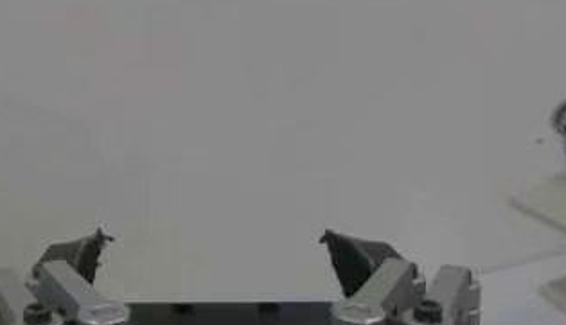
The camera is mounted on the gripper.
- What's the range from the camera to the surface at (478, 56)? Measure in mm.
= 658
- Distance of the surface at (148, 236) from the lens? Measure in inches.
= 26.4
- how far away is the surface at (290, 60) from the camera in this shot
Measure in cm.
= 63.5
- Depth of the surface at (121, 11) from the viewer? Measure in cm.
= 60.0
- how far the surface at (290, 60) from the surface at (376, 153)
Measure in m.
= 0.141
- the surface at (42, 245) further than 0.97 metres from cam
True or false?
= false
